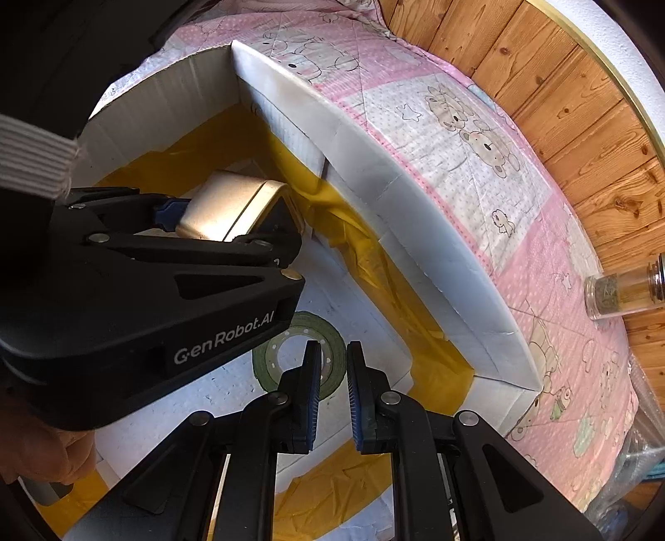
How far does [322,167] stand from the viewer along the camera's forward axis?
0.109 m

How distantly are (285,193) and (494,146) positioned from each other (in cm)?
30.4

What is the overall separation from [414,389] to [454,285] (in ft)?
0.325

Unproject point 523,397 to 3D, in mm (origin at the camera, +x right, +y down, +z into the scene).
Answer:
(75, 45, 72)

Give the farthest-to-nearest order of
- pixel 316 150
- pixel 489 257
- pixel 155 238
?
pixel 489 257 → pixel 316 150 → pixel 155 238

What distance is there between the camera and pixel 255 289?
0.060 meters

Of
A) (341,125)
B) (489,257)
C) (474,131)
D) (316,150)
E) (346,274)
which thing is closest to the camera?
(341,125)

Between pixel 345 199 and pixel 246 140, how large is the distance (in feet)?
0.372

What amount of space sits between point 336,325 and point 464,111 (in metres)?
0.330

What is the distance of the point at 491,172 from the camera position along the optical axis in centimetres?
24.1

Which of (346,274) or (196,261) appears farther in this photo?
(346,274)

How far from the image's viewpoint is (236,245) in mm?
81

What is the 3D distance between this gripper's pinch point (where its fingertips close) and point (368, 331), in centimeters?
6.0

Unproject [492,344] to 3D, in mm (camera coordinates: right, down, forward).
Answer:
(62, 24, 82)

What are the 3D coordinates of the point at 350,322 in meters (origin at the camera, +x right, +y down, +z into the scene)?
(0.013, 0.029, 0.182)

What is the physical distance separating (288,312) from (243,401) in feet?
0.412

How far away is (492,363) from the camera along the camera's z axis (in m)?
0.090

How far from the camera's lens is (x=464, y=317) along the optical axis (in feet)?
0.285

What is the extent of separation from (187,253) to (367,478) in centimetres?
12.0

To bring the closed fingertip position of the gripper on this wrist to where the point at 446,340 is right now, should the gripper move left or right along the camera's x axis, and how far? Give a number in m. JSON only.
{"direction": "right", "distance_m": 0.054}

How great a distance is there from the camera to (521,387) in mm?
77

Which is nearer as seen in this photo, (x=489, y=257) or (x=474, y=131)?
(x=489, y=257)

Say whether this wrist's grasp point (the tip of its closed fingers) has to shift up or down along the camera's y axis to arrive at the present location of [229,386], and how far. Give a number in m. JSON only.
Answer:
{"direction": "down", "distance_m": 0.039}

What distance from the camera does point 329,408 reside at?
17.0 centimetres

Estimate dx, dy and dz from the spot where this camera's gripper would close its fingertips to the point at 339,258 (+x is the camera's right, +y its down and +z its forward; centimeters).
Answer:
(0.4, -5.3, 4.9)

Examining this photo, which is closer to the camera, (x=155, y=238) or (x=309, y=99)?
(x=155, y=238)

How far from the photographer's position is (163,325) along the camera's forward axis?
3.6 centimetres
